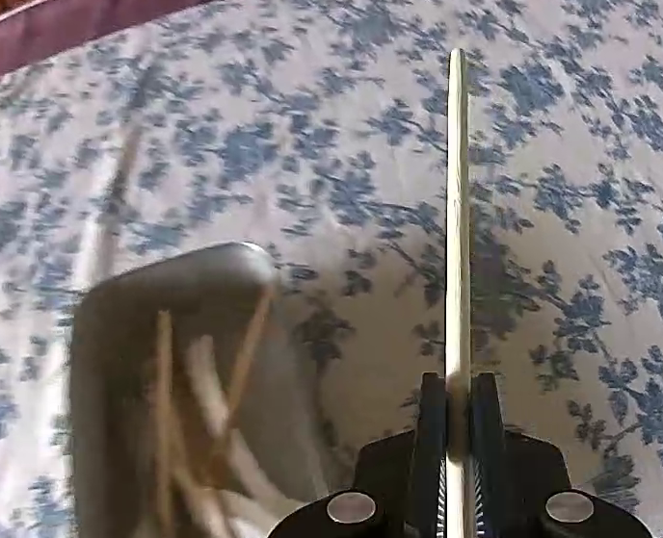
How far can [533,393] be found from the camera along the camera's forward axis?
0.940 feet

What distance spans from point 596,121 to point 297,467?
31.8 centimetres

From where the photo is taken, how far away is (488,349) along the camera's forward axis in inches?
12.06

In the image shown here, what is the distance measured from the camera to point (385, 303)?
33.7 centimetres

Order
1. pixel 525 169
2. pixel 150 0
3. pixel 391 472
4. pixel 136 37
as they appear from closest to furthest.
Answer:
pixel 391 472
pixel 525 169
pixel 136 37
pixel 150 0

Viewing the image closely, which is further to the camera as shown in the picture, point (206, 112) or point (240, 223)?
point (206, 112)

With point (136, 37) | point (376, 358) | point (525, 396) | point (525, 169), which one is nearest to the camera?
point (525, 396)

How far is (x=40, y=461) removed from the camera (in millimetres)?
315

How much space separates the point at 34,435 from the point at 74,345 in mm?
84

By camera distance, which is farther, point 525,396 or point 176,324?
point 176,324

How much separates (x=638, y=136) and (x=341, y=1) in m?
0.34

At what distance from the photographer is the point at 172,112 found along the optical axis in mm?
494

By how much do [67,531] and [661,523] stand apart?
1.012 ft

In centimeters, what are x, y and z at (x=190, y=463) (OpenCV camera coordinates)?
(-7.2, 9.4, 27.5)

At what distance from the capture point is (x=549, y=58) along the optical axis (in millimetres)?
454

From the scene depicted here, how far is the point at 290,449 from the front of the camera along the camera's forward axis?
0.29 m

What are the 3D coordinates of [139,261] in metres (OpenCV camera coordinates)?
(-0.133, -0.004, 0.393)

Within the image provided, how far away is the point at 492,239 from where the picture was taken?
0.35m

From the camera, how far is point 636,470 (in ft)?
0.81

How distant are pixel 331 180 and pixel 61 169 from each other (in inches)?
9.91

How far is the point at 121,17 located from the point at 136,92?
483 mm

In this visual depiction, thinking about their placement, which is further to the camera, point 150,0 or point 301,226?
point 150,0

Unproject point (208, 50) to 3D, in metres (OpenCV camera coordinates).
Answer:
(-0.128, -0.210, 0.548)
